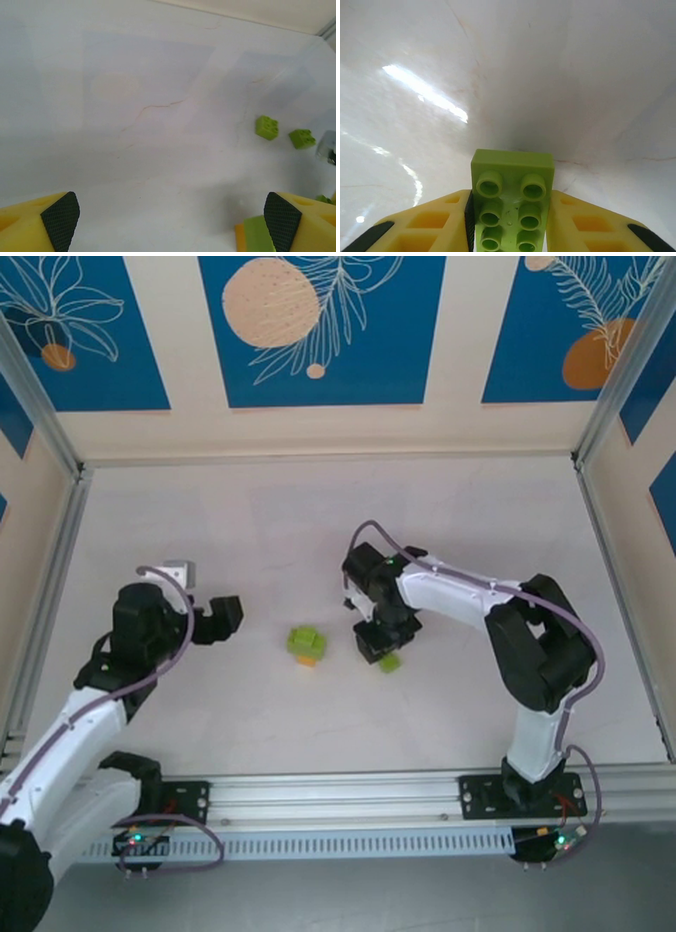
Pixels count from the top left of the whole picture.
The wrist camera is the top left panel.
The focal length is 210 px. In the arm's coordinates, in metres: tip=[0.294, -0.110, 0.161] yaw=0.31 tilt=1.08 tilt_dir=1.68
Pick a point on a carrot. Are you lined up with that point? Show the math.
Carrot: pixel (250, 237)
Where the gripper would land if lowered vertically: (122, 237)
Offset right in the image ≈ 0.119 m
Offset up in the image ≈ -0.001 m
Image right, in the arm's axes = (cos(yaw), sin(yaw)) = (cos(0.31), sin(0.31)) = (0.952, 0.305)
Image up, in the arm's axes = (-sin(yaw), cos(yaw)) = (-0.305, 0.952)
Move = offset right × image right + offset up × image up = 0.119 × (0.952, 0.305) + (-0.001) × (-0.305, 0.952) = (0.114, 0.035) m
New position = tip + move = (0.294, -0.110) + (0.114, 0.035) = (0.408, -0.075) m
Length of the move = √(0.114² + 0.035²) = 0.119 m
Lined up (within 0.02 m)? 0.119 ≥ 0.02, so no
